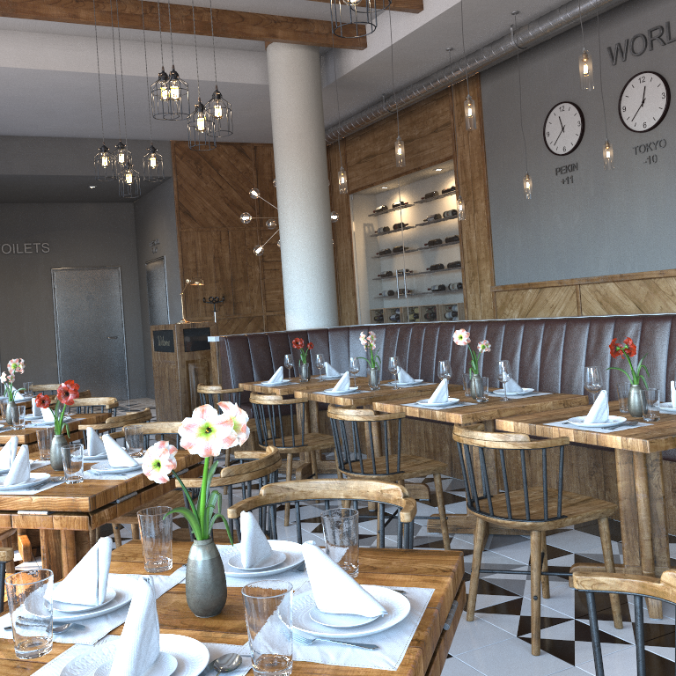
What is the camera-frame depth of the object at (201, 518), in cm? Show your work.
Edge pixels: (224, 402), (196, 616)
Real span across the line of sight ≈ 40.3 cm
Span in the image = √((224 - 196)² + (616 - 402)²) = 216 px
Focal length ≈ 780 px
Distance = focal length · real span / span in the image = 780 · 40.3 / 216 = 145.5 cm
